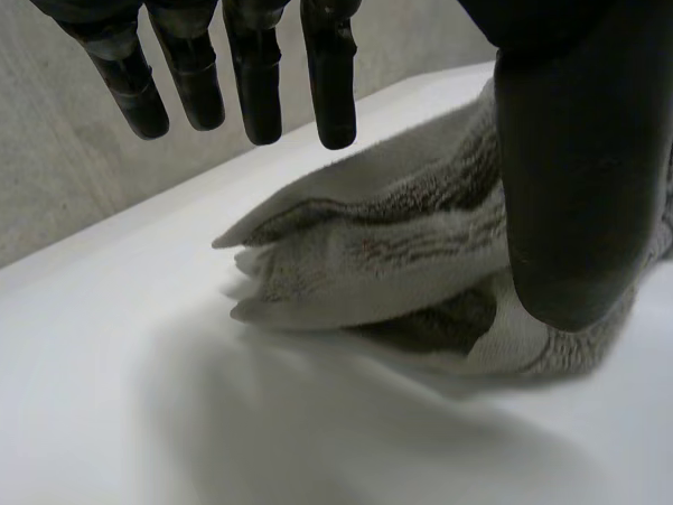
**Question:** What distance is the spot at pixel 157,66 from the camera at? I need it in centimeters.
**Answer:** 62 centimeters

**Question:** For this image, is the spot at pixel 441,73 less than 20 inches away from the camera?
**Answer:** nope

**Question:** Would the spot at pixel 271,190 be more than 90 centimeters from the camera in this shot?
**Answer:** nope

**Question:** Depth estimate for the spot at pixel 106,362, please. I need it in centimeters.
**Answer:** 27 centimeters

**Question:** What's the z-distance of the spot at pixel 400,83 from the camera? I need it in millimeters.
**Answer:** 899 millimeters

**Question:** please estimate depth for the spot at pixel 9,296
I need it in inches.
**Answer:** 17 inches

